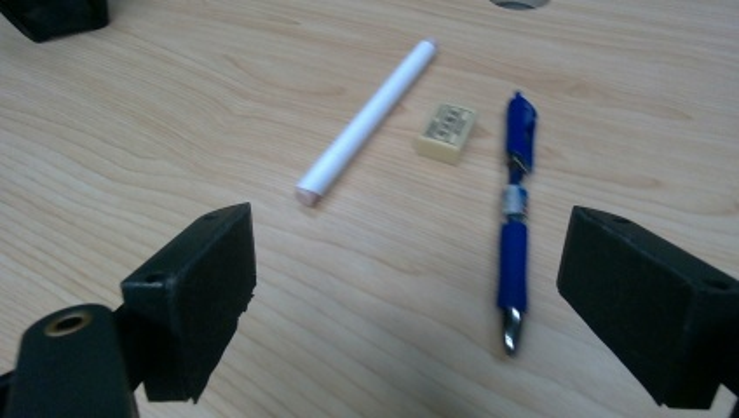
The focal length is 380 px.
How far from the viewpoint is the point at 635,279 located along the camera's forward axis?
73mm

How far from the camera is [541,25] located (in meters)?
0.271

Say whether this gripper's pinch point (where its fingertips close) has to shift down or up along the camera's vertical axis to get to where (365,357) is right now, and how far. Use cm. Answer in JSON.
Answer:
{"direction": "down", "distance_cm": 4.9}

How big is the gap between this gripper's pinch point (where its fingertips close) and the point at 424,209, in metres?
0.069

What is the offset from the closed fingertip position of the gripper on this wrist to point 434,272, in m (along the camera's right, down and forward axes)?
(0.019, 0.020, 0.047)

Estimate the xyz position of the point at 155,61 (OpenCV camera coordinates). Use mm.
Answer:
(-151, -104, 266)

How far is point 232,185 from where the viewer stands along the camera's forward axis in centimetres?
19.4

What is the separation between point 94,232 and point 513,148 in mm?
207

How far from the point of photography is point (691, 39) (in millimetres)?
251

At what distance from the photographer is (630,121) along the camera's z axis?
208mm

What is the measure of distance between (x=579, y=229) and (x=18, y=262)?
0.227 meters

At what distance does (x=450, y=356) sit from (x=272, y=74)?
0.204 m

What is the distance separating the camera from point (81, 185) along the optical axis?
199 mm

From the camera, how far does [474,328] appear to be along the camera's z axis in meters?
0.145

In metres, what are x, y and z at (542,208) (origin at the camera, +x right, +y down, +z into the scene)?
(0.081, 0.000, 0.177)

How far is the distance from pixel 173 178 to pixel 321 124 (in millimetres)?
85

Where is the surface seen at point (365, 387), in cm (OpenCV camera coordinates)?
(-0.1, 6.4, 13.5)

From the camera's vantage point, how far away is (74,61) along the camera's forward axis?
0.892 ft

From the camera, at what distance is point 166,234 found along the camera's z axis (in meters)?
0.178

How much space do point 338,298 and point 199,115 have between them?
149 mm

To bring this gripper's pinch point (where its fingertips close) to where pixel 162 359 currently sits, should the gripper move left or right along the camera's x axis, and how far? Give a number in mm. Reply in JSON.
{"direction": "left", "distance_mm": 44}

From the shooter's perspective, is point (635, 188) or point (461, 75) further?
point (461, 75)

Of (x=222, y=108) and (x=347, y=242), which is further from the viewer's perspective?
(x=222, y=108)

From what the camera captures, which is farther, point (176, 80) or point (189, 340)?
point (176, 80)

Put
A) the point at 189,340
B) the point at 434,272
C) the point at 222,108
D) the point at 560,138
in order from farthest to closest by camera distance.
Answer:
the point at 222,108, the point at 560,138, the point at 434,272, the point at 189,340

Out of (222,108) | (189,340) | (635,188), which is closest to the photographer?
(189,340)

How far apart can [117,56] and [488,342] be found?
30.8cm
